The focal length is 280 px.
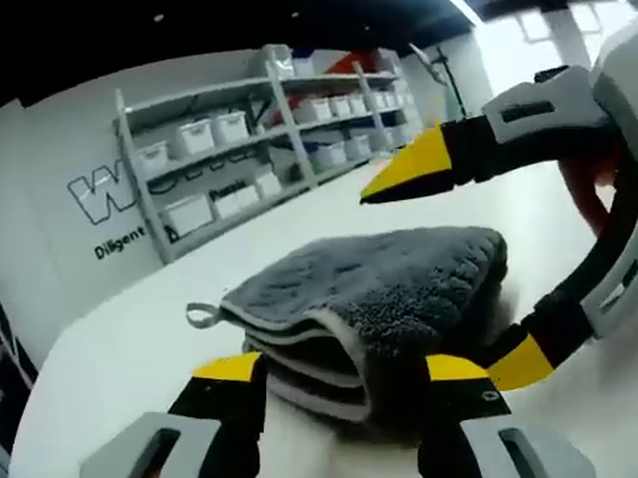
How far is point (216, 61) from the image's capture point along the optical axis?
267.6 centimetres

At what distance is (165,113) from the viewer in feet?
6.76

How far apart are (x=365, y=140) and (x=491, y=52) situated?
356.6 cm

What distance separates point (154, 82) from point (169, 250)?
184.0 cm

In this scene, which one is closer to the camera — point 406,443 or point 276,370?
point 406,443

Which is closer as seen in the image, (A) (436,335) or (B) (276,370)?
(A) (436,335)

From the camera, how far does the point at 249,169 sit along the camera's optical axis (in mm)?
2954

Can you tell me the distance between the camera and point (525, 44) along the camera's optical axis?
10.374 ft

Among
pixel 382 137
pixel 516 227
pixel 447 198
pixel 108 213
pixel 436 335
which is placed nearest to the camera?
pixel 436 335

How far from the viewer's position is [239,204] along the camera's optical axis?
252.0 cm

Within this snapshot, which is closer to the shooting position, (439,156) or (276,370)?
(439,156)

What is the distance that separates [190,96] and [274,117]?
1333 mm

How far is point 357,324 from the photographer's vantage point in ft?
0.35

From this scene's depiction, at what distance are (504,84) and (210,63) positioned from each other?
507.4cm

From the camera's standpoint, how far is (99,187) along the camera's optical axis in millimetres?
1895

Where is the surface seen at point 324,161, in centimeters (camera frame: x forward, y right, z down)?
(324.0, 6.5, -92.1)

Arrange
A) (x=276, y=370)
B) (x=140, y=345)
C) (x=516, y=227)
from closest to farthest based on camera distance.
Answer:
(x=276, y=370) → (x=516, y=227) → (x=140, y=345)

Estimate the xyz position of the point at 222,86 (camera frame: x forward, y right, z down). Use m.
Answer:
(2.096, -0.869, -1.330)

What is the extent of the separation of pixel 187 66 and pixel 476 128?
3374 mm

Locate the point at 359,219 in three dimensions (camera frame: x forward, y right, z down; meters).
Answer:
(0.547, 0.079, -0.039)

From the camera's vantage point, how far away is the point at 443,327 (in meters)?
0.11

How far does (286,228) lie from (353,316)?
613 millimetres

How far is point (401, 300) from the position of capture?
119 millimetres
